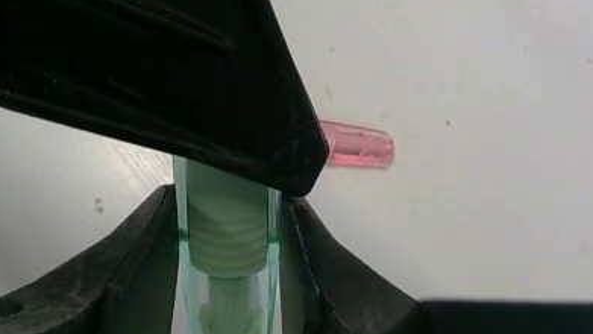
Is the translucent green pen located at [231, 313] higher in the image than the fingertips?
No.
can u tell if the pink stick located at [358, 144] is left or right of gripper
Right.
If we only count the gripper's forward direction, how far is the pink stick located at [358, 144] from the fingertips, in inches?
5.6 inches.
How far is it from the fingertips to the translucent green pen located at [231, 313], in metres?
0.035 metres.
